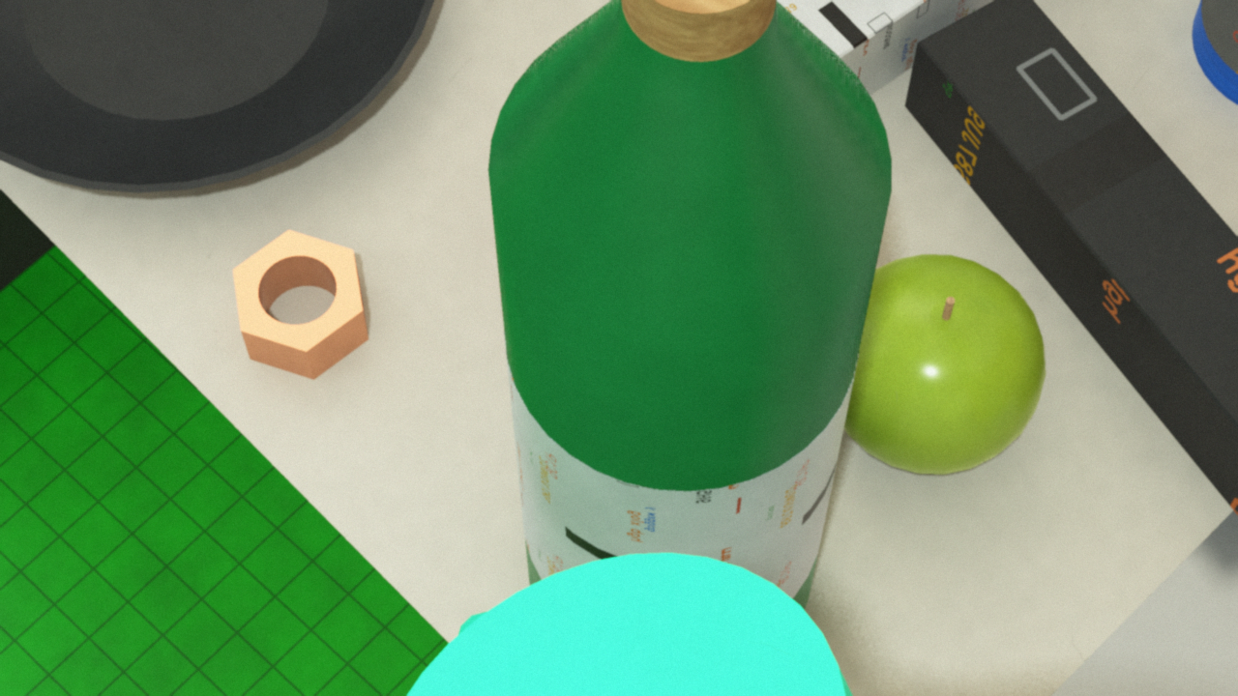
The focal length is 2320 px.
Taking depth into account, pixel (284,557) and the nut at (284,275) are 963 mm apart.
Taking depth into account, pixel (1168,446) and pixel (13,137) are 385 mm apart.
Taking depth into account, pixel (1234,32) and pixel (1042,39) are 66 mm apart.
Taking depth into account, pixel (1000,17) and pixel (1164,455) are 151 mm apart.
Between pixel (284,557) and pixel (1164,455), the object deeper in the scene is pixel (284,557).
